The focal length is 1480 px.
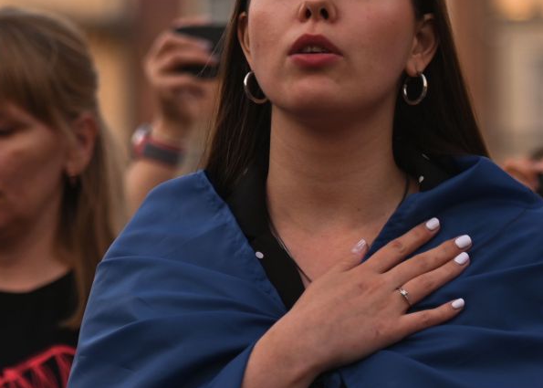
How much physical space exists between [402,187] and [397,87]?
0.16 metres

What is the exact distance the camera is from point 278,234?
7.10 ft

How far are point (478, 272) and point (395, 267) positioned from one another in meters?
0.11

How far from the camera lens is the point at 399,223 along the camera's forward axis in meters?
2.11

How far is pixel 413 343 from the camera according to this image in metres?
1.97

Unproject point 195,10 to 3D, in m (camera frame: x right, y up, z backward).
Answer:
(-1.41, 3.42, -27.59)

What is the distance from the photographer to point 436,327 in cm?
198

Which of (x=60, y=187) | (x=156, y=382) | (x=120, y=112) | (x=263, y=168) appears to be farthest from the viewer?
(x=120, y=112)

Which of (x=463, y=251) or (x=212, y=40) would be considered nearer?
(x=463, y=251)

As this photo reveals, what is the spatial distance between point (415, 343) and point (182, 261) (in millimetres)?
344

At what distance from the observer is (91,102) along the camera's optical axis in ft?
10.5

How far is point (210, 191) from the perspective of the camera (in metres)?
2.18

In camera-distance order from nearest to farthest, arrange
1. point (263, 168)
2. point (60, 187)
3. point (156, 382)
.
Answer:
point (156, 382) < point (263, 168) < point (60, 187)

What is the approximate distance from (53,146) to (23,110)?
11cm

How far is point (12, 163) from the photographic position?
2990mm

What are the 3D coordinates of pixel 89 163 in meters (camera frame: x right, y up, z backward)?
(-0.40, 0.07, -3.21)

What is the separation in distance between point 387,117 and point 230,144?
0.27 metres

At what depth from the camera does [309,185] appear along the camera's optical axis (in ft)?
7.13

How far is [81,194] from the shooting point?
3.19 m

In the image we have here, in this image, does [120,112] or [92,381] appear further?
[120,112]

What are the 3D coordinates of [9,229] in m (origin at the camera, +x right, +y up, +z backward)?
(-0.54, -0.07, -3.03)

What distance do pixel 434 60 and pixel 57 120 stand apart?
1042mm
